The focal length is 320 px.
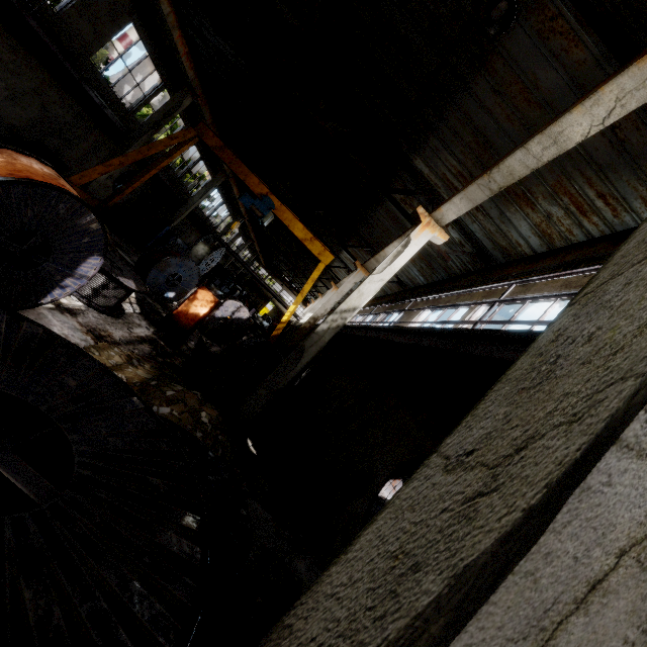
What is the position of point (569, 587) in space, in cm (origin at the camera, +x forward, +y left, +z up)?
(75, -57, -61)

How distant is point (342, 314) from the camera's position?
8789 mm

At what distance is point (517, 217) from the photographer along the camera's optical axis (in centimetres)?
914

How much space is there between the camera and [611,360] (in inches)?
36.1

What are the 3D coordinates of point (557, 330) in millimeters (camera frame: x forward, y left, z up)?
(1190, -861, -24)

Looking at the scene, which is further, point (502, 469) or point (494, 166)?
point (494, 166)

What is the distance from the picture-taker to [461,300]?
37.1ft

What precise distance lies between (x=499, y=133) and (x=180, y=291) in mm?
11399

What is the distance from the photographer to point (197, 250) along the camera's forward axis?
15.2 metres

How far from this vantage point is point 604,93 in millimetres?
4156

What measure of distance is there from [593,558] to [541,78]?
833 centimetres

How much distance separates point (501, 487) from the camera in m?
0.87

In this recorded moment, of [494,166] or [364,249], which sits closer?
[494,166]

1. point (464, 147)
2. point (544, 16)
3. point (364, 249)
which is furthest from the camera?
point (364, 249)

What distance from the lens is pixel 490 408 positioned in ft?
3.74

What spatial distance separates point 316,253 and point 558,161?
11.1 m

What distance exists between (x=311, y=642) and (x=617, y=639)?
2.56ft

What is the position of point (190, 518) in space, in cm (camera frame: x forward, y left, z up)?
(169, 70, -102)

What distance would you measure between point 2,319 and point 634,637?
9.16 ft

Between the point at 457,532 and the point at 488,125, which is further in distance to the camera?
the point at 488,125

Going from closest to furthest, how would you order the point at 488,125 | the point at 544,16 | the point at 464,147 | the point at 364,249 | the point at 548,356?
the point at 548,356, the point at 544,16, the point at 488,125, the point at 464,147, the point at 364,249

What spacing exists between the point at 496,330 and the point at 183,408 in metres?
5.24

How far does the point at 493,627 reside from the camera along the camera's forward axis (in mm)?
728
